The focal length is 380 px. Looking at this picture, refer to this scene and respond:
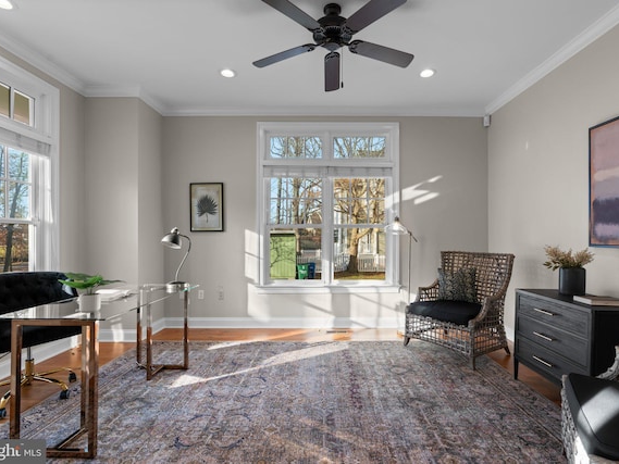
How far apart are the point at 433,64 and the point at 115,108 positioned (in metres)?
3.33

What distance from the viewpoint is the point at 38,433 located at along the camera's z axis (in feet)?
7.44

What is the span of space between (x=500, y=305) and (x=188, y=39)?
144 inches

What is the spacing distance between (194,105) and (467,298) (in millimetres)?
3829

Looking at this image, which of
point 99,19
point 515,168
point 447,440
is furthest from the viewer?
point 515,168

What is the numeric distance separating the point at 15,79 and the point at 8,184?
0.91 meters

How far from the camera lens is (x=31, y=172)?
11.9 ft

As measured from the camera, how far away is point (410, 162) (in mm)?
4747

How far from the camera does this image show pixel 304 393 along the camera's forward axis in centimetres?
279

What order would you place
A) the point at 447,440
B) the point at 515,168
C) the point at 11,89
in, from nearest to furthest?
the point at 447,440, the point at 11,89, the point at 515,168

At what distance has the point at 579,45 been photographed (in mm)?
3015

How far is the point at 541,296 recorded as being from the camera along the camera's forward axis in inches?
108

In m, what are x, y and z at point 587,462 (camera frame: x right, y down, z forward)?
(1.05, 0.87, 1.41)

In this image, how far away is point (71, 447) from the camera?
2103 mm

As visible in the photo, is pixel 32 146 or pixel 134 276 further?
pixel 134 276

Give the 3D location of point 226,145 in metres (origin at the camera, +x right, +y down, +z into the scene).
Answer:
(-1.03, -1.09, 4.79)

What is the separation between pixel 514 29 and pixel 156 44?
287 cm

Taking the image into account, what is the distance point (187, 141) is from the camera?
4.81 meters

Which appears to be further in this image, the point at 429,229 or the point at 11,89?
the point at 429,229

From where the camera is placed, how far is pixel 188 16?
9.19 ft

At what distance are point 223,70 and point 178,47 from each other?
0.51 meters

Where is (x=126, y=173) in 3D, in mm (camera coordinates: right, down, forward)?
(-1977, -637, 4180)
